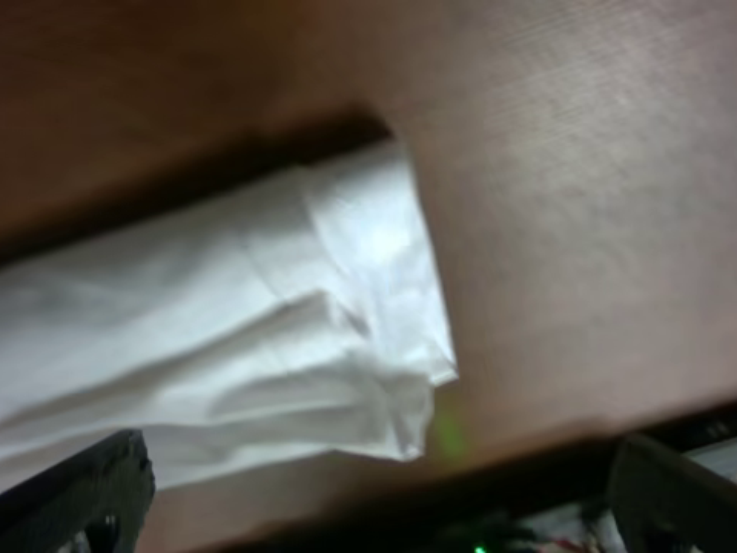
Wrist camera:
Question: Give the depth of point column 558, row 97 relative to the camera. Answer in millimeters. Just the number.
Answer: 133

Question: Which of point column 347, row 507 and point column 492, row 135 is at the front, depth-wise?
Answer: point column 492, row 135

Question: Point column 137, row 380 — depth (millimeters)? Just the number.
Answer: 159

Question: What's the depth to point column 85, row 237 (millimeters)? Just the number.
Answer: 143

